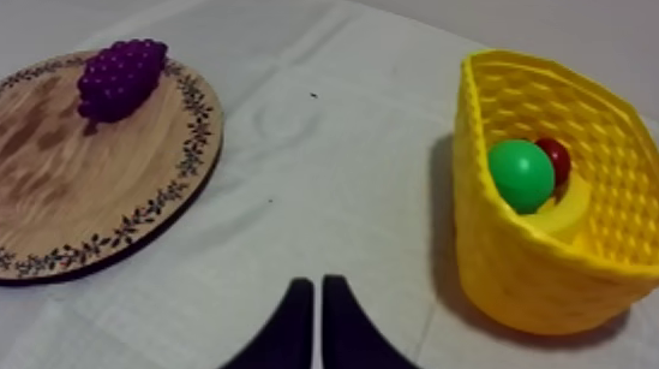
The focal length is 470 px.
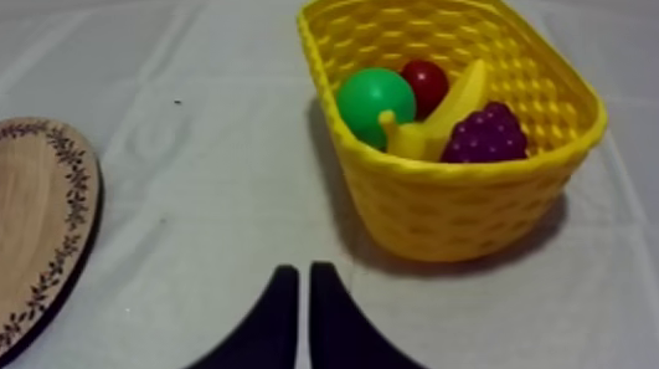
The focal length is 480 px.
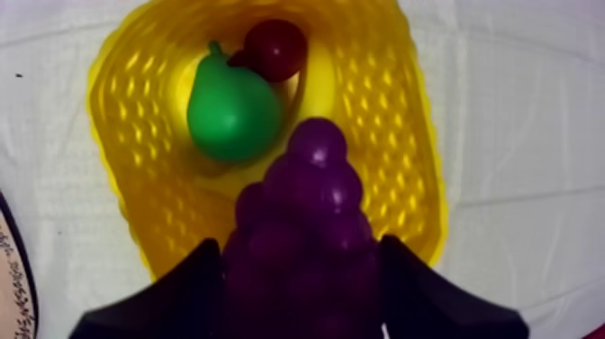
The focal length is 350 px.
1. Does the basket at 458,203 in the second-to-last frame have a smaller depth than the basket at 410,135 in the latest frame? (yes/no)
No.
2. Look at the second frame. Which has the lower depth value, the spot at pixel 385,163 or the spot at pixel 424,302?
spot at pixel 385,163
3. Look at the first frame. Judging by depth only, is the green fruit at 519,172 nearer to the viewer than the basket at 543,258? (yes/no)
No.
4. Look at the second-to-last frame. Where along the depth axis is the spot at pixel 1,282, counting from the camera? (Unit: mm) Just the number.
305
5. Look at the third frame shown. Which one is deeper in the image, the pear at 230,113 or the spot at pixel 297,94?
spot at pixel 297,94
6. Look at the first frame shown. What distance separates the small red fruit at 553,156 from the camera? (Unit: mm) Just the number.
371
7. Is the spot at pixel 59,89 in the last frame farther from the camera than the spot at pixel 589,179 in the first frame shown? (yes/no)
No.
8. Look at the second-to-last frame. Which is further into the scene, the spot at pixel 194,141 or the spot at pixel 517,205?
spot at pixel 194,141
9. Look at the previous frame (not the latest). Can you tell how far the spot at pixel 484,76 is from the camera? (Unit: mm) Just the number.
390
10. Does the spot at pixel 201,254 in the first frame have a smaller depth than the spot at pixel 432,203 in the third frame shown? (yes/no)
No.
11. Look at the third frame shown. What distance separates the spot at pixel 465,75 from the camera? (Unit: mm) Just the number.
301
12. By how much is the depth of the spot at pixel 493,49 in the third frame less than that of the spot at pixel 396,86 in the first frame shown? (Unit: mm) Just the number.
197
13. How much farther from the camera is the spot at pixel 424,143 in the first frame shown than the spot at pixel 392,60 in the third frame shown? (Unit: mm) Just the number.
230
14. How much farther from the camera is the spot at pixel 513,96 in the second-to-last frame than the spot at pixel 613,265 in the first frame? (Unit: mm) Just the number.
152
